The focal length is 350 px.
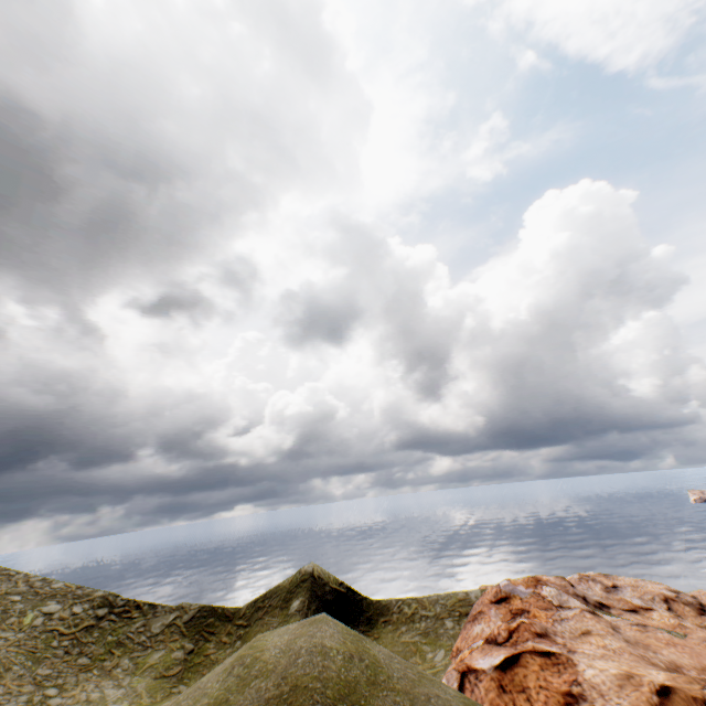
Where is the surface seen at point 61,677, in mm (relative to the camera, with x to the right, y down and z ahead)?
(-17371, 19341, 21016)

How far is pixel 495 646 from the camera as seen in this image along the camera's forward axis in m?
17.5

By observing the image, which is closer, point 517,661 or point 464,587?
point 517,661

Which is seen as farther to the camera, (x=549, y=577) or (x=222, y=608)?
(x=549, y=577)

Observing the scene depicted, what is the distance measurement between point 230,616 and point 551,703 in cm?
2296

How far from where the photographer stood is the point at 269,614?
25.6m

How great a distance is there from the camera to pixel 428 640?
23.5 meters

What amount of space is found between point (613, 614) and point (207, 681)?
31587 mm

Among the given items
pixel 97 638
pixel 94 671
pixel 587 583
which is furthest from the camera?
pixel 587 583

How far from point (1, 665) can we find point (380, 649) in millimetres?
25206

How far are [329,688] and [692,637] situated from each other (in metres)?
33.8

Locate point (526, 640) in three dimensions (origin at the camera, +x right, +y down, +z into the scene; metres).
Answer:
(8.30, 13.72, 16.86)

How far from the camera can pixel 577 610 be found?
20.8m

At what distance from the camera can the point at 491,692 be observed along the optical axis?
14.5 metres

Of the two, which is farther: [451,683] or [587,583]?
[587,583]

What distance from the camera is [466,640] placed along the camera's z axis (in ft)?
71.6

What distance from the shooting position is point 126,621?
2619cm

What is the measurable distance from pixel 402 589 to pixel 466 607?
6215 centimetres

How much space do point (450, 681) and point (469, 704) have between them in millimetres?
8883

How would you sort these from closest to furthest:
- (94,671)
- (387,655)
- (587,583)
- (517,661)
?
1. (387,655)
2. (517,661)
3. (94,671)
4. (587,583)

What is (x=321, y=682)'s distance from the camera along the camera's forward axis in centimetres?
775

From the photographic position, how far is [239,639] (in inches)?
976

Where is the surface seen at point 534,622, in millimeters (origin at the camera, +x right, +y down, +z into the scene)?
(9422, 14004, 18328)
